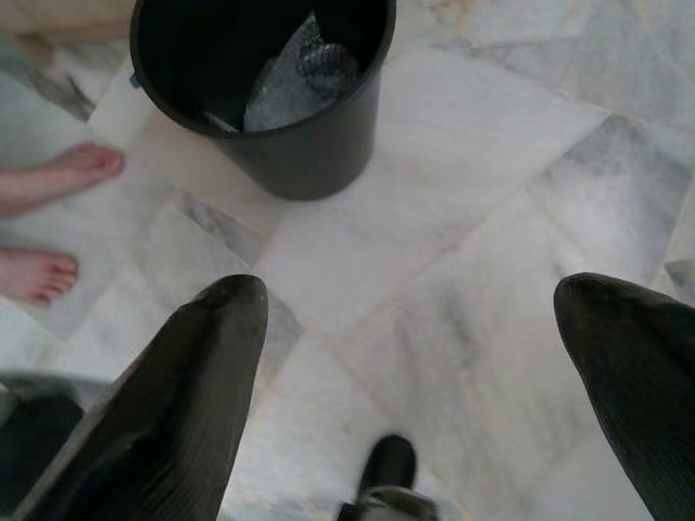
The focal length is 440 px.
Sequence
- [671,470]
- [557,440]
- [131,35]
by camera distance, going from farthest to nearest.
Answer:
[557,440] > [131,35] > [671,470]

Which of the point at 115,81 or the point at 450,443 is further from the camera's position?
the point at 115,81

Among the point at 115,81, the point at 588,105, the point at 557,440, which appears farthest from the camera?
the point at 115,81

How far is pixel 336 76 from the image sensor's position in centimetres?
66.4

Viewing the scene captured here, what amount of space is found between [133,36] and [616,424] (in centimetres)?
56.7

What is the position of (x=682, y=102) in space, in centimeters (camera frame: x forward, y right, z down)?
(69.8, 54.5, -24.6)

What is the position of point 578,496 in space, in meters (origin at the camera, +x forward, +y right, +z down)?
(0.607, 0.328, 0.337)

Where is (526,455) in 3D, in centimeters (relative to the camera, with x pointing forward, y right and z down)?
(62.2, 26.1, 28.6)

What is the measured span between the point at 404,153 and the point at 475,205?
0.14m

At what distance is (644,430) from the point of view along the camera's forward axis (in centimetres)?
7.2

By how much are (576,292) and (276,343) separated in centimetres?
62.9

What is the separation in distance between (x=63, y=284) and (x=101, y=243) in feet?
0.30

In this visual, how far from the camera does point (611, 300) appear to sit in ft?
0.26

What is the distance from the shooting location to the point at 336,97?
68.2 cm

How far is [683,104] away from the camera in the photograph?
69.8 centimetres

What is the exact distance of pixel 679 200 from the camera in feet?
2.21

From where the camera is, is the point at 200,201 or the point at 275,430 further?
the point at 200,201

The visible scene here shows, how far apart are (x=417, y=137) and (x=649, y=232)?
1.278 feet

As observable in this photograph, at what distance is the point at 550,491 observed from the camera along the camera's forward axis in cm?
61.2

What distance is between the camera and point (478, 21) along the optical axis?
2.486 ft

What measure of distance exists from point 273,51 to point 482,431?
66.1 centimetres

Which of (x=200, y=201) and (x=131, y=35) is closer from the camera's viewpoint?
(x=131, y=35)

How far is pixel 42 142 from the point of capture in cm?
83.4
